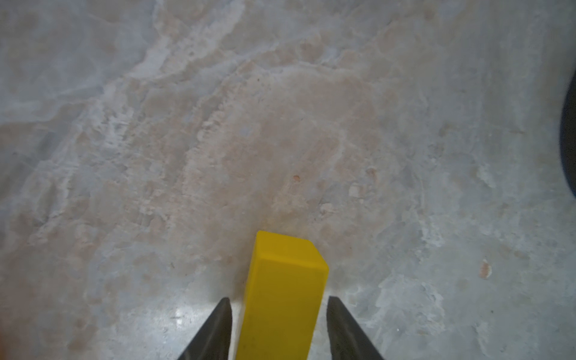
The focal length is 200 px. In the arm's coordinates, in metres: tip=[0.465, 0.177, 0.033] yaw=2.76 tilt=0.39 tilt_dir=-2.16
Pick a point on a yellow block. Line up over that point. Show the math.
Yellow block: at (289, 268)
Going straight down, the gripper lands at: (282, 302)
Gap right in the image ≈ 0.001 m
Gap up in the image ≈ 0.023 m
Image right, in the arm's axes = (cos(yaw), sin(yaw)) = (cos(2.76), sin(2.76)) = (-0.928, 0.372)
Image up, in the arm's axes = (-sin(yaw), cos(yaw)) = (-0.372, -0.928)
Move = gap right × image right + gap up × image up = 0.001 × (-0.928, 0.372) + 0.023 × (-0.372, -0.928) = (-0.009, -0.021) m
Target = tip + move = (0.465, 0.177) + (-0.009, -0.021) = (0.456, 0.156) m
Distance to move = √((-0.009)² + (-0.021)²) = 0.023 m
Already lined up (within 0.02 m)? 0.023 ≥ 0.02, so no
